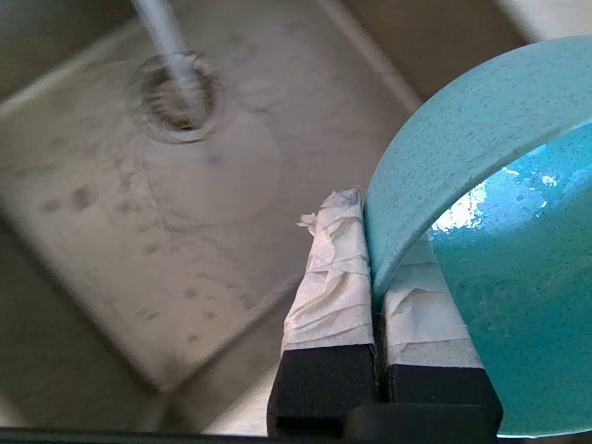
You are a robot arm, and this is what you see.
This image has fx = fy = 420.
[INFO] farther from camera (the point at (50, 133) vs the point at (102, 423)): The point at (50, 133).
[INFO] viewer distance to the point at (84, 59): 20.8 inches.
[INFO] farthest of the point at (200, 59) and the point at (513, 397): The point at (200, 59).
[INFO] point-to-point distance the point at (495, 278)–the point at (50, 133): 20.8 inches.
